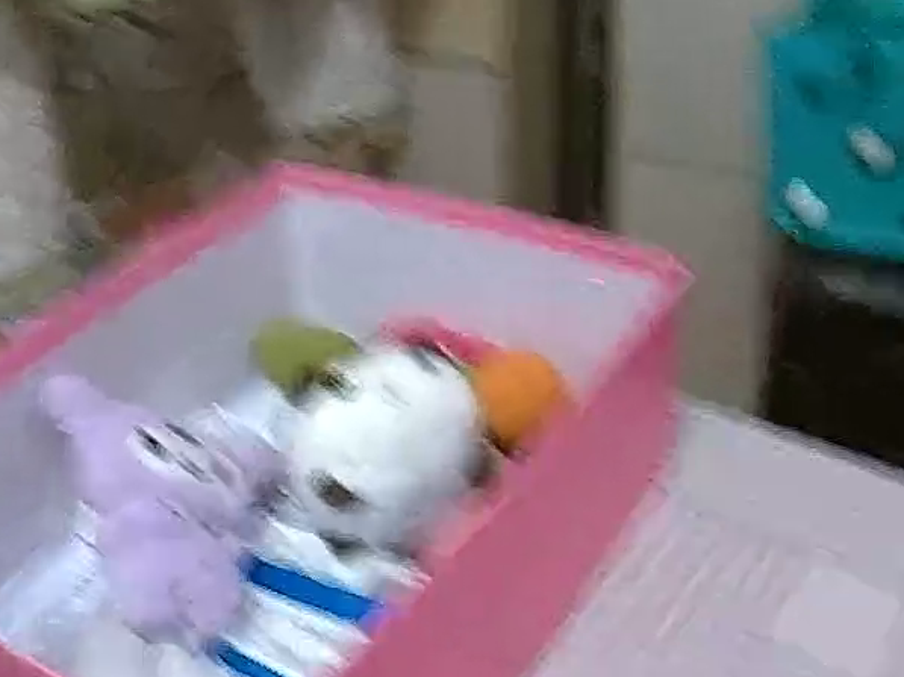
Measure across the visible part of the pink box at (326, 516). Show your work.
True size ≈ 23.0 cm
Edges: (50, 310), (528, 667)
Size in the image = √((528 - 50)² + (667 - 310)²) = 597 px
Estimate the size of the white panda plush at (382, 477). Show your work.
True size ≈ 8.0 cm
Edges: (380, 553), (387, 342)
Size in the image = √((387 - 380)² + (553 - 342)²) = 211 px
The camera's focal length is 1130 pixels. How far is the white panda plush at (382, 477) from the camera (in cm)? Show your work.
Distance = focal length · true size / size in the image = 1130 · 8.0 / 211 = 42.8 cm
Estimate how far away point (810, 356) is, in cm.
92.9
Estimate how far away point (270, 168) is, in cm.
128.0
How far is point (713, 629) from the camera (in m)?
0.430
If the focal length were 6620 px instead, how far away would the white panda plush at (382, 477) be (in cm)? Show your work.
Distance = focal length · true size / size in the image = 6620 · 8.0 / 211 = 251.0 cm
